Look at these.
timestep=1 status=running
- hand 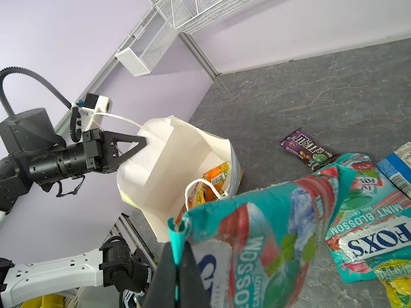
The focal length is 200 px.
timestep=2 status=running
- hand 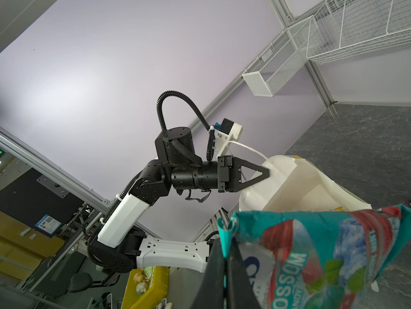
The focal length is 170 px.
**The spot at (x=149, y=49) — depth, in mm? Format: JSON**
{"answer_mm": 623}

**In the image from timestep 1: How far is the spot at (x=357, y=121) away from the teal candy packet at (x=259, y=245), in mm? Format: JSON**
{"answer_mm": 473}

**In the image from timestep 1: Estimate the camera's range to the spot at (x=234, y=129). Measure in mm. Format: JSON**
{"answer_mm": 678}

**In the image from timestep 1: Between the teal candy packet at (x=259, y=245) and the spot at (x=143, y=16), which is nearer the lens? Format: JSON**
{"answer": "teal candy packet at (x=259, y=245)"}

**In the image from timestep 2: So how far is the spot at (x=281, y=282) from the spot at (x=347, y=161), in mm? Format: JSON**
{"answer_mm": 615}

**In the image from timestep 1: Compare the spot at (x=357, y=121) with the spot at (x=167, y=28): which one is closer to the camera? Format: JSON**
{"answer": "spot at (x=357, y=121)"}

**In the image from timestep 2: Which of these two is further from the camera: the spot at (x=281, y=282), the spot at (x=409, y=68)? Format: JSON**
{"answer": "spot at (x=409, y=68)"}

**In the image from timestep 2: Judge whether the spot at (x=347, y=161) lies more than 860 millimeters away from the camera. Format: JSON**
{"answer": false}

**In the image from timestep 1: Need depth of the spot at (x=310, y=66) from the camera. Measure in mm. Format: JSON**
{"answer_mm": 627}

